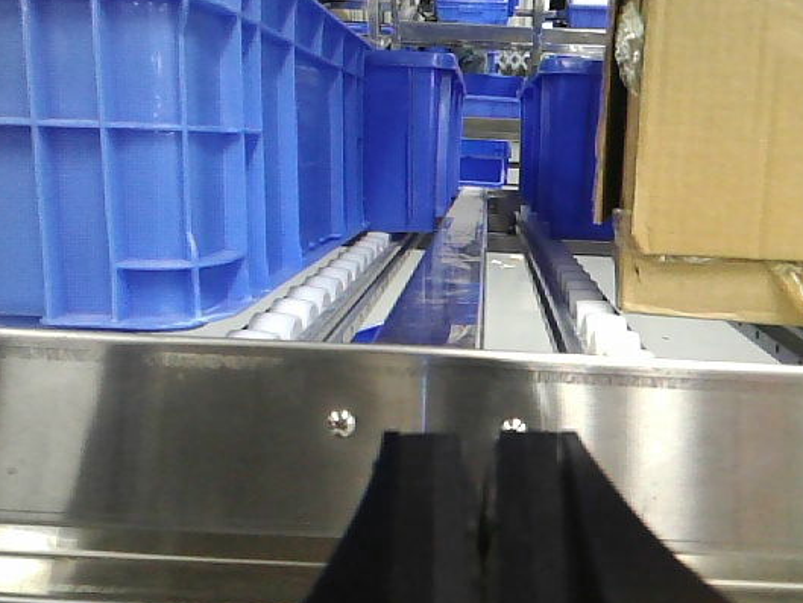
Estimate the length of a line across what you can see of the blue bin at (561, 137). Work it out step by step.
Actual size ≈ 17.5 cm
Opposite edges: (557, 58), (568, 237)
Apparent size = √((568 - 557)² + (237 - 58)²) = 179 px
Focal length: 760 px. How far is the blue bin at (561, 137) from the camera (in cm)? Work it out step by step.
Depth = focal length × actual size / apparent size = 760 × 17.5 / 179 = 74.3 cm
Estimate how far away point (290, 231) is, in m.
0.44
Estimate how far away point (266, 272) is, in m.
0.40
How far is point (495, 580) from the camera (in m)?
0.08
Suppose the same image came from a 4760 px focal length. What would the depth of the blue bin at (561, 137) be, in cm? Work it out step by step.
Depth = focal length × actual size / apparent size = 4760 × 17.5 / 179 = 465.4 cm
